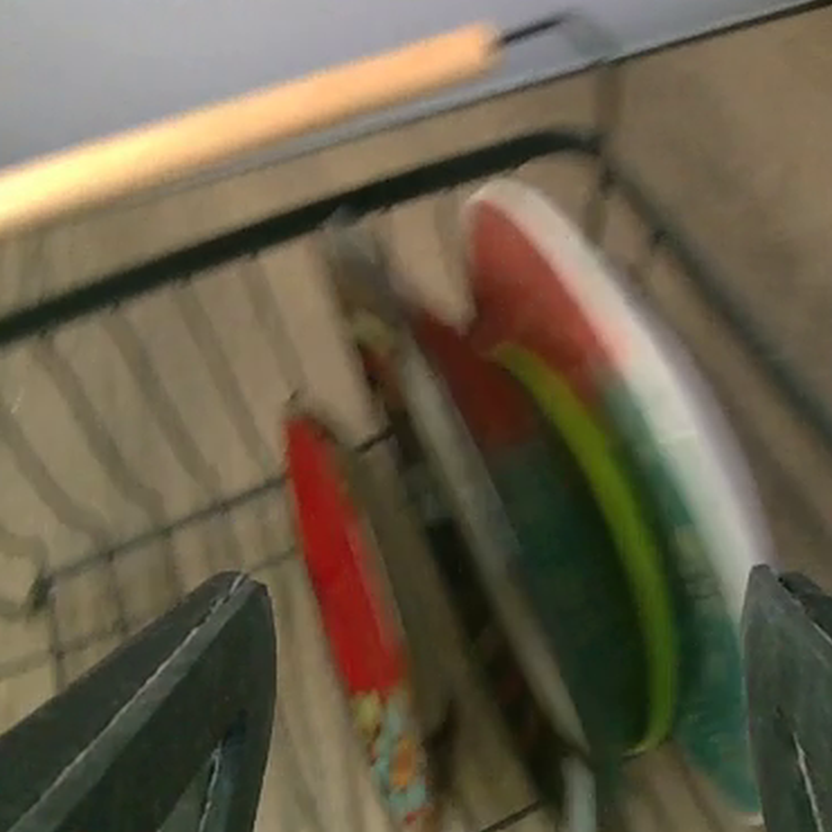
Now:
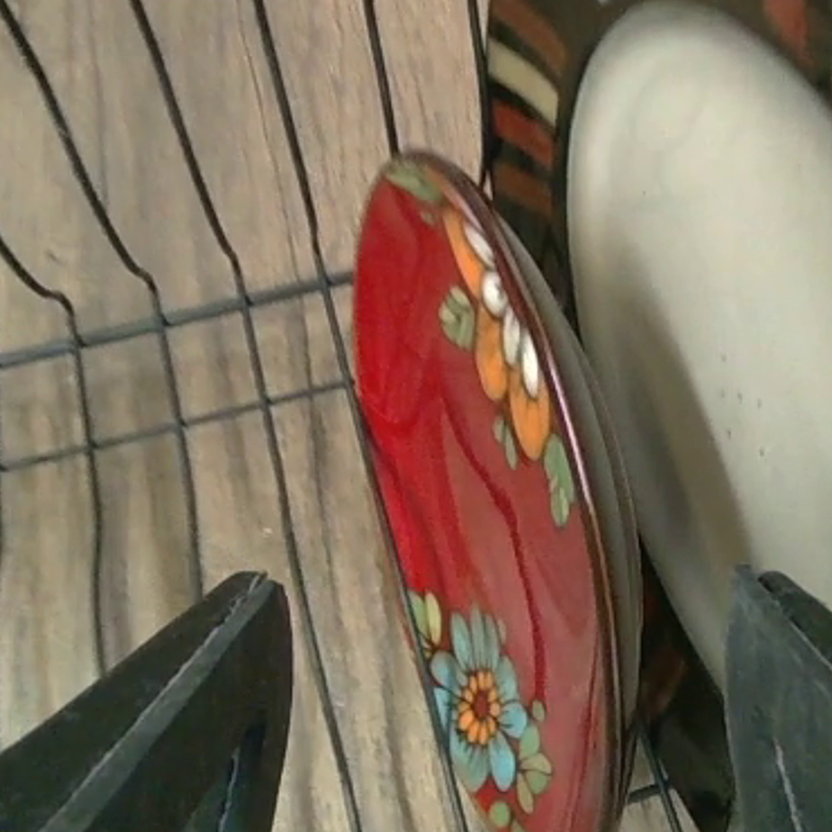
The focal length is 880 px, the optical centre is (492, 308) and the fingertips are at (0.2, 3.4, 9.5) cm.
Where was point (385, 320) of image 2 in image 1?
[312, 499]
